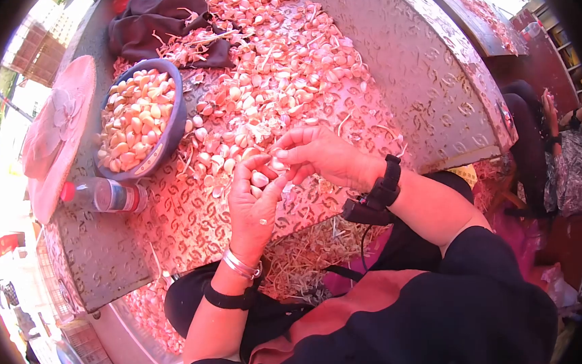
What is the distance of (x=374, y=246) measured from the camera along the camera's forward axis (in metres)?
0.655

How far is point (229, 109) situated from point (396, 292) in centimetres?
43.9

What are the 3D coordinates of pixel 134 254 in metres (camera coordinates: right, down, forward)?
(-0.367, 0.164, 0.363)

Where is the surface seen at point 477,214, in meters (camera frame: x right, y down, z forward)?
(0.255, 0.040, 0.198)

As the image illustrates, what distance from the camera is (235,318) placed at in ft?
0.762

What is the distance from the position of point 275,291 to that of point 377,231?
0.437 m

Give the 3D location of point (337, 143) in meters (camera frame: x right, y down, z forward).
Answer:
(0.058, -0.047, 0.251)

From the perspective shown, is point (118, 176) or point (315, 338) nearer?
point (315, 338)

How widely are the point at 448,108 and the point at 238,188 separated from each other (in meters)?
0.330

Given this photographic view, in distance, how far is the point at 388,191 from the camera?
245 millimetres

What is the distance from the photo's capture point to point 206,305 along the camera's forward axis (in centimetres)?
22.7

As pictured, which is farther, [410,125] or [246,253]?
[410,125]

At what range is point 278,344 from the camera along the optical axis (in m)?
0.268

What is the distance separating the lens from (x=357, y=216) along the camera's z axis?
11.07 inches

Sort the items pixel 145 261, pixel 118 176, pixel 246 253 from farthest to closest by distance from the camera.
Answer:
pixel 145 261 > pixel 118 176 > pixel 246 253

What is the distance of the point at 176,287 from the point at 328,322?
0.872ft

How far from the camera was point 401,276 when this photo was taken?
0.232m

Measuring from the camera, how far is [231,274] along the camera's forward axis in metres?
0.229

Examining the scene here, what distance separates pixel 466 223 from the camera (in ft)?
0.669

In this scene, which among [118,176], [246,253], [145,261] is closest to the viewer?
[246,253]

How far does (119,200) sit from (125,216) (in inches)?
4.52

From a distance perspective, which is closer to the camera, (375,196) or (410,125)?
(375,196)

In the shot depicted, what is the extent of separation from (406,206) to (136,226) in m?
0.549
